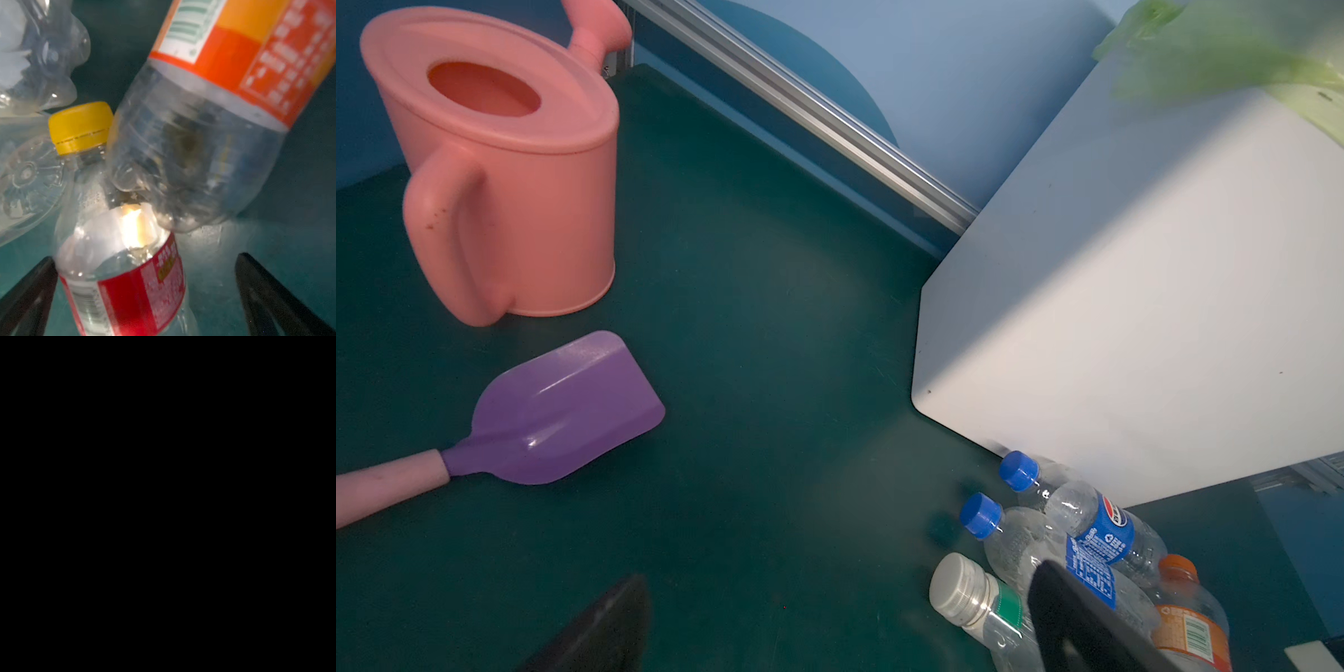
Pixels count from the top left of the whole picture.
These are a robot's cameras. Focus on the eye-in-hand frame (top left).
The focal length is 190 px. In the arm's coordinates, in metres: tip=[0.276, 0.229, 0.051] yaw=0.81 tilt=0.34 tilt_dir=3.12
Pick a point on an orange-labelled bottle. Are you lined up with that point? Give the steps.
Orange-labelled bottle: pixel (236, 56)
Going straight down, the gripper lands at: (137, 267)
Error right in the picture ≈ 0.032 m
Error up in the picture ≈ 0.083 m
Picture right, in the arm's axes = (cos(yaw), sin(yaw)) = (cos(0.81), sin(0.81)) = (0.689, 0.724)
Picture up, in the arm's axes = (-sin(yaw), cos(yaw)) = (-0.724, 0.689)
Move = error right × picture right + error up × picture up = 0.032 × (0.689, 0.724) + 0.083 × (-0.724, 0.689) = (-0.038, 0.080) m
Goal = tip + move = (0.276, 0.229) + (-0.038, 0.080) = (0.238, 0.309) m
Distance to move = √((-0.038)² + 0.080²) = 0.089 m
Lined up (within 0.02 m)? 0.089 ≥ 0.02, so no
